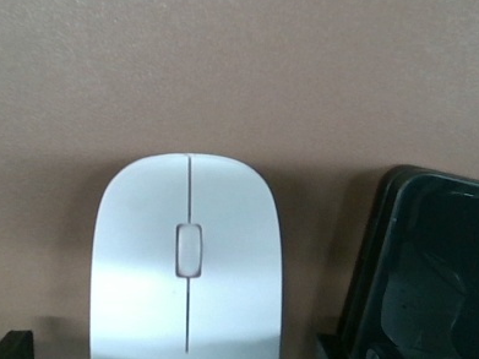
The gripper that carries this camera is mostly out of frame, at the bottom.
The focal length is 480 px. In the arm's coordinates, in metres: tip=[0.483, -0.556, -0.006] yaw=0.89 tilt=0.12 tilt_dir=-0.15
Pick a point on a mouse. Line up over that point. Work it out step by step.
Mouse: at (185, 293)
Going straight down, the gripper lands at: (174, 344)
Offset right in the picture ≈ 0.004 m
Offset up in the picture ≈ 0.027 m
Picture right, in the arm's axes = (cos(yaw), sin(yaw)) = (cos(0.89), sin(0.89)) = (0.629, 0.777)
Picture up, in the arm's axes = (-sin(yaw), cos(yaw)) = (-0.777, 0.629)
Move = offset right × picture right + offset up × picture up = 0.004 × (0.629, 0.777) + 0.027 × (-0.777, 0.629) = (-0.018, 0.020) m
Target = tip + move = (0.483, -0.556) + (-0.018, 0.020) = (0.465, -0.536) m
Distance to move = √((-0.018)² + 0.020²) = 0.027 m
Lined up before moving (within 0.02 m)? 0.027 ≥ 0.02, so no
